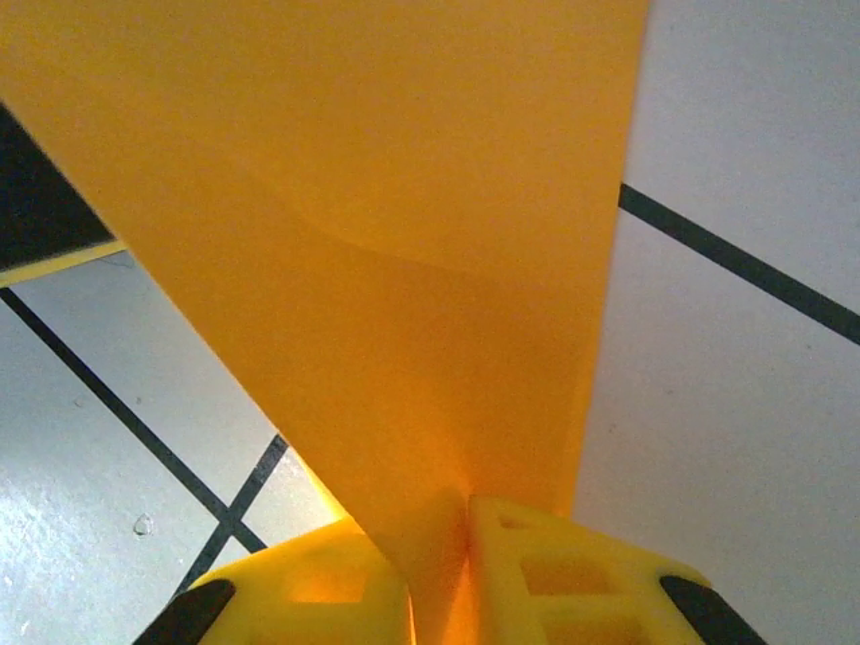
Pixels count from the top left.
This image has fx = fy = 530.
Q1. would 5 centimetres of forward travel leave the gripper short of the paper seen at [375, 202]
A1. No

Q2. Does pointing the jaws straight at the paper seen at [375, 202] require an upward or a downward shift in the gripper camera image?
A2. Up

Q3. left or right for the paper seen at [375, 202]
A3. Left

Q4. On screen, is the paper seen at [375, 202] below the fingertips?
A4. No

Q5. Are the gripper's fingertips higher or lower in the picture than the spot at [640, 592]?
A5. Higher

